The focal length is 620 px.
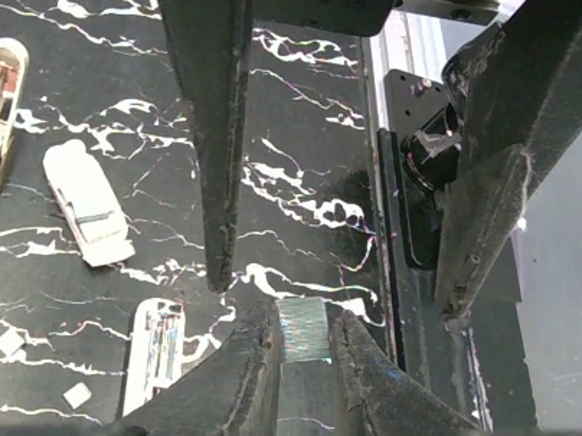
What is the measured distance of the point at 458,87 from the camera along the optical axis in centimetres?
43.9

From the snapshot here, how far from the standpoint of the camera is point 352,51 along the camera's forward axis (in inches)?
22.80

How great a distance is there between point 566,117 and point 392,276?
35.8 centimetres

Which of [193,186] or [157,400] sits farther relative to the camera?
[193,186]

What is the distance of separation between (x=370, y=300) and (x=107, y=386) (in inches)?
7.80

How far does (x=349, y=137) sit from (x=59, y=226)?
9.77 inches

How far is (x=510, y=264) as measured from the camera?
0.54 metres

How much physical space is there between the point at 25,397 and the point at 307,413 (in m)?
0.17

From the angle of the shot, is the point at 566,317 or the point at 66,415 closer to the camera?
the point at 66,415

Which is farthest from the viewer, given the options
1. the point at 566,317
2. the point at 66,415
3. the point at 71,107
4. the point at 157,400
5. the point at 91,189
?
the point at 566,317

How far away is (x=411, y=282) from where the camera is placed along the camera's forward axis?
487 mm

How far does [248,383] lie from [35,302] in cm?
30.3

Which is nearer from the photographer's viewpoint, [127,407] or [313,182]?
[127,407]

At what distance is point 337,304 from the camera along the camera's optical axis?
446 mm

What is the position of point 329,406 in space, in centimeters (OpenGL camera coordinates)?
(2.6, -12.5, -40.7)

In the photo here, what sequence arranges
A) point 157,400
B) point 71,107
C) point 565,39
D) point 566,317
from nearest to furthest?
point 157,400, point 565,39, point 71,107, point 566,317

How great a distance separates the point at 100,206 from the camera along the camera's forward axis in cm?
38.9

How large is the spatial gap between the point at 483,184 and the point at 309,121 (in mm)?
373

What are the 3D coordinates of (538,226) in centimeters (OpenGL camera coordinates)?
(23.3, -0.8, -57.8)

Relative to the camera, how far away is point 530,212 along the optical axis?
58.3 cm

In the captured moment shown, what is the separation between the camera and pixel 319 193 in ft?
1.60

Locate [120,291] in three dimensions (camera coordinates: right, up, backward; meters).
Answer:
(-0.104, -0.045, -0.384)

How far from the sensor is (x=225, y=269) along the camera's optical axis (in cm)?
15.5
